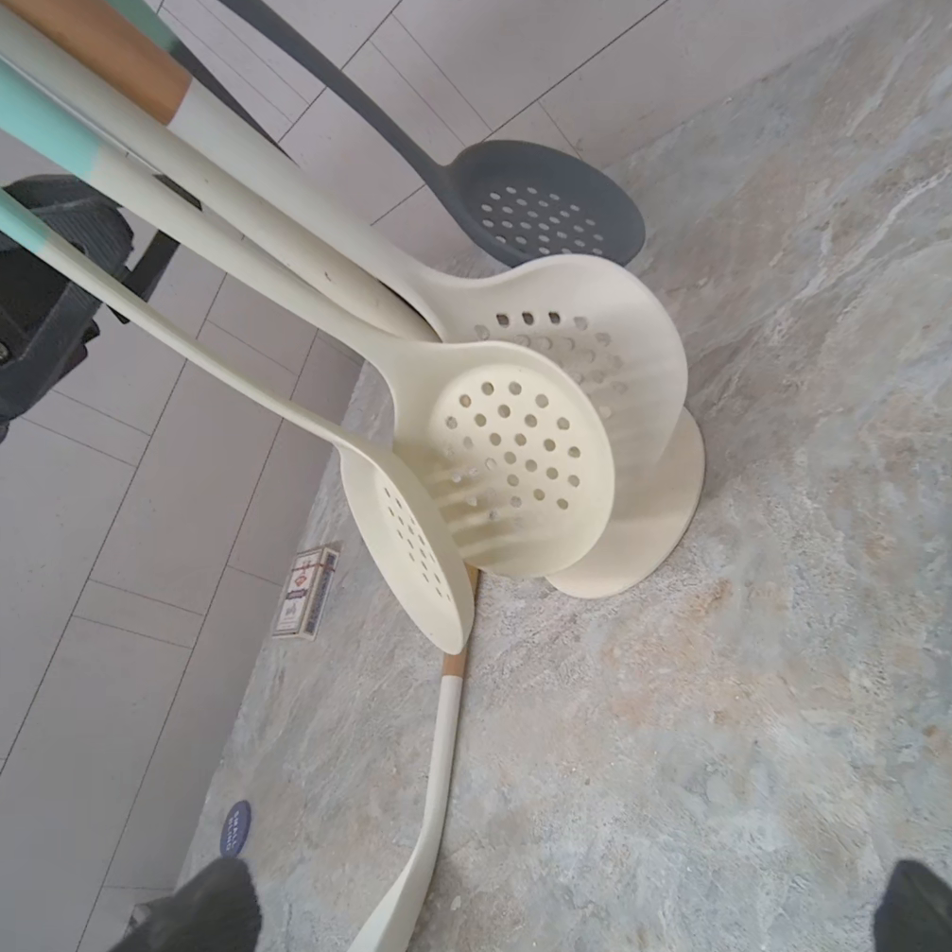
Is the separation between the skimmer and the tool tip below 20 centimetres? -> no
